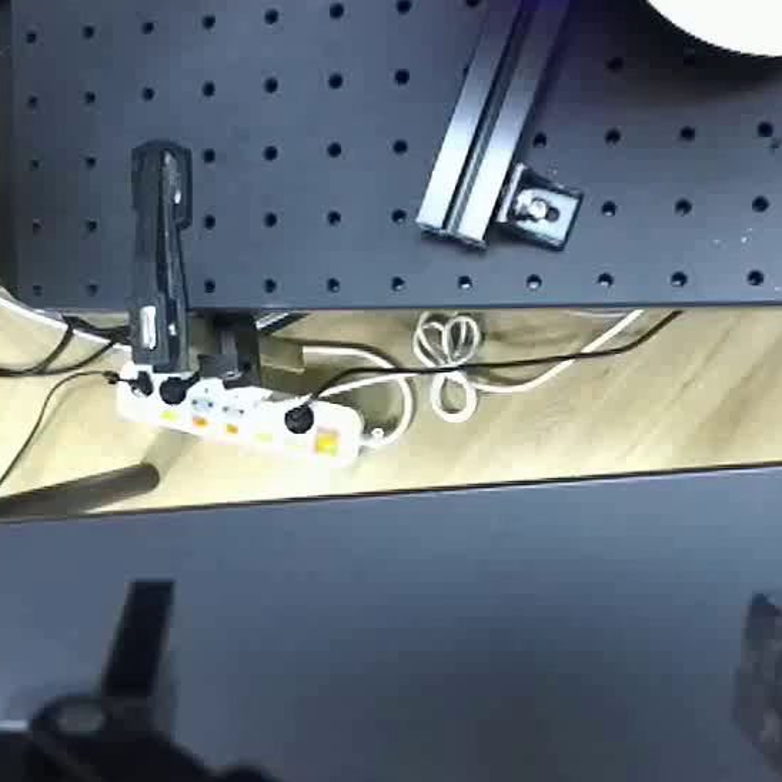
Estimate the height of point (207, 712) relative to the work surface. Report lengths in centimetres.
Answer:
0.0cm
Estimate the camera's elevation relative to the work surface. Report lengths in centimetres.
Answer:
54.1cm
